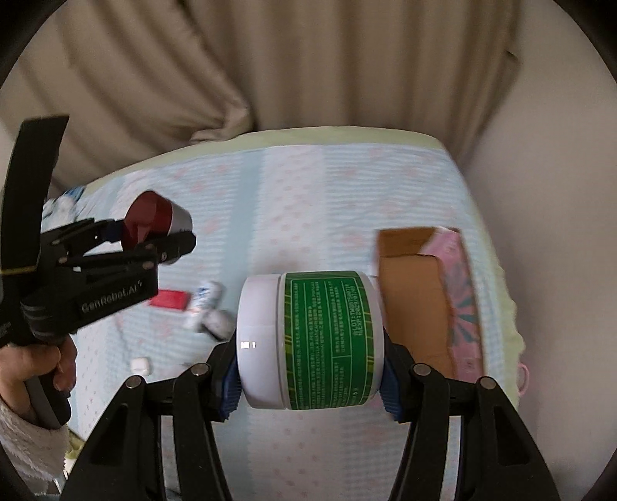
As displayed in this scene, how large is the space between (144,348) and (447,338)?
64.0cm

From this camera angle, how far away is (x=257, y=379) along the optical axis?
82 mm

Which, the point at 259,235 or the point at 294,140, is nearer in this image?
the point at 259,235

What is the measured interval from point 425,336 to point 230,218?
0.50 m

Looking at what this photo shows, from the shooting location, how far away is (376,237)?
0.39m

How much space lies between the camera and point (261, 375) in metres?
0.08

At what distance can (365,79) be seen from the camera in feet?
1.85

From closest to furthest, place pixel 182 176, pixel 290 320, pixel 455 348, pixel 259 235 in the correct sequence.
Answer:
pixel 290 320 → pixel 455 348 → pixel 259 235 → pixel 182 176

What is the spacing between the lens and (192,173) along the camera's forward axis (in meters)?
0.62

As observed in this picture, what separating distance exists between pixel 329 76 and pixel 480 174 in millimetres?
606

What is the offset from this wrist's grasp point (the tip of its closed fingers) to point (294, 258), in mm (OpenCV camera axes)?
(-29, -49, 354)

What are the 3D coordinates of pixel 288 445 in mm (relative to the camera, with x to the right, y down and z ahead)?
(-35, 324, 331)

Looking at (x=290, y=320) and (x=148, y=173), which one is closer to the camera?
(x=290, y=320)

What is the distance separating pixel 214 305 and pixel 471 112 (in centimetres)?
93.4

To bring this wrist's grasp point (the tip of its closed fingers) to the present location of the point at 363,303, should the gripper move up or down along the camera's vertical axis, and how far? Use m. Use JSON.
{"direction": "up", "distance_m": 0.020}

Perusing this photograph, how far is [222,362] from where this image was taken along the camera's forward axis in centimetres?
8.3

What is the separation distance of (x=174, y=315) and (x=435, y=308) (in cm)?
54.0

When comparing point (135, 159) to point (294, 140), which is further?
point (135, 159)

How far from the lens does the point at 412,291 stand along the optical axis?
1.412 feet

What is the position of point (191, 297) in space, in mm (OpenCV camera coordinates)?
(-251, 72, 461)

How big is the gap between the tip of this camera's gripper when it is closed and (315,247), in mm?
366

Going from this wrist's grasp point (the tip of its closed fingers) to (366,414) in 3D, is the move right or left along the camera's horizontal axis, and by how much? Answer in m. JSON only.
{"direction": "right", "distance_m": 0.101}

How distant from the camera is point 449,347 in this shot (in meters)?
0.38

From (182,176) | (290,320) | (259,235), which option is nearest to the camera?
(290,320)

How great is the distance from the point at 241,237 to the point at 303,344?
461 millimetres

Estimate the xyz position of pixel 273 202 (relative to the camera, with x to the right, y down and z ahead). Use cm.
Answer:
(-8.1, -14.6, 54.5)

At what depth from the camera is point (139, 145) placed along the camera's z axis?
0.70 meters
